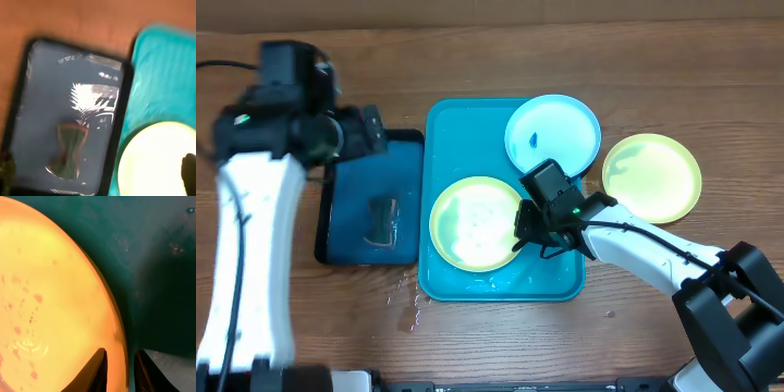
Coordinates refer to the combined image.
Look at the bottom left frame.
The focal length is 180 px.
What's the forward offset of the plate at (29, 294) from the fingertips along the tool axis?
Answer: 0.042 meters
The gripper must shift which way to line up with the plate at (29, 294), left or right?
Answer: Left
